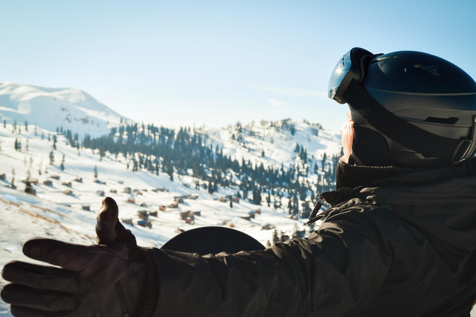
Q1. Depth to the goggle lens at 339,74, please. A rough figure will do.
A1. Around 87 cm

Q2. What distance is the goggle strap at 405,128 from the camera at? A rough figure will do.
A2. Around 79 cm

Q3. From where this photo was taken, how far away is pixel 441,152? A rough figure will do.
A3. Around 79 cm

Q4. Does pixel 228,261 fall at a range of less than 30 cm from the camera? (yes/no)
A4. No

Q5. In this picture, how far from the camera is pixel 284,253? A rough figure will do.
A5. Around 64 cm

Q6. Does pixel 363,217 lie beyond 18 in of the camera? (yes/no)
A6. Yes

